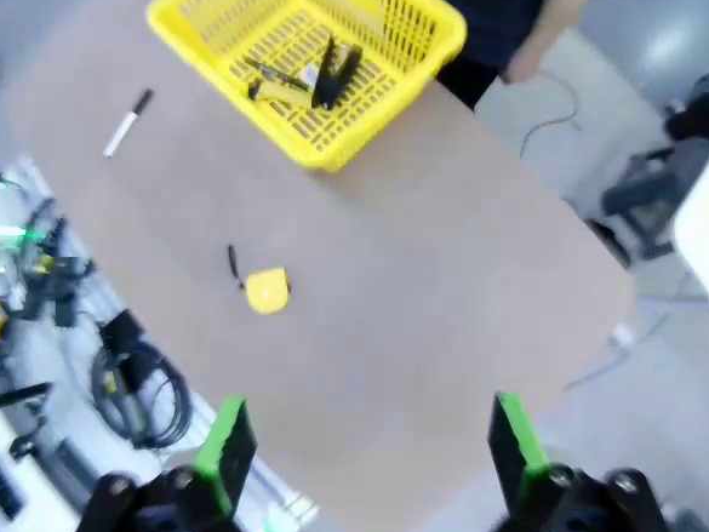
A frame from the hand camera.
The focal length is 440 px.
Operator: Does point (589, 149) or the black stapler @ (337, 74) sit farther from the camera?
Robot: point (589, 149)
Operator: what is distance between point (687, 285) and the black stapler @ (337, 74)
Robot: 164.6 cm
Operator: Compare the depth of point (687, 285) and point (295, 46); which is closer to the camera?
Robot: point (295, 46)
Operator: Tell me the distance from the viewpoint to point (411, 142).
Robot: 62.5 cm
Operator: Can you tell how far point (301, 186) is from the camera?
Robot: 63.2 cm
Operator: the depth at point (472, 401)?
Robot: 59.2 cm
Operator: Depth to point (112, 261), please.
Robot: 64.7 cm
